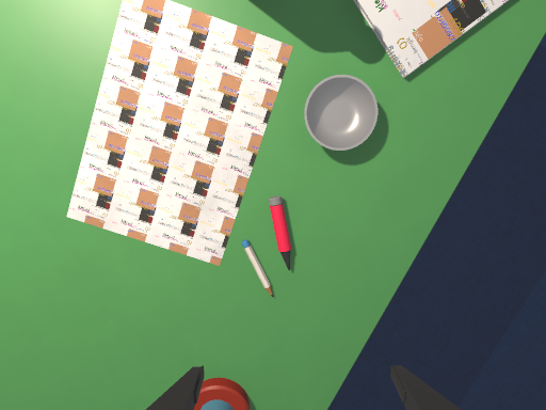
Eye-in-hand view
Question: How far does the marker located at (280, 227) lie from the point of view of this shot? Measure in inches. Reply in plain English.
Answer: The camera sees the marker located at (280, 227) at a depth of 18.1 in.

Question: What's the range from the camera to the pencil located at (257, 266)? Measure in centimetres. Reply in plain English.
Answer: The pencil located at (257, 266) appears at a camera distance of 47.6 cm.

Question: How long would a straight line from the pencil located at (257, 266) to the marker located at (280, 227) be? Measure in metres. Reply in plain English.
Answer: From the pencil located at (257, 266) to the marker located at (280, 227) it is 0.063 m.

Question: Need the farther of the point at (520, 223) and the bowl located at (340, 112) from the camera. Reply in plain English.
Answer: Comparing how far the point at (520, 223) and the bowl located at (340, 112) are from the camera, the farther is the point at (520, 223).

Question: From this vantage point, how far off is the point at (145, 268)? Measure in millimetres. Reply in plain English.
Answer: The range from the camera to the point at (145, 268) is 483 mm.

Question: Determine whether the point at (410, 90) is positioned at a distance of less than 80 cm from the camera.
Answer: Yes

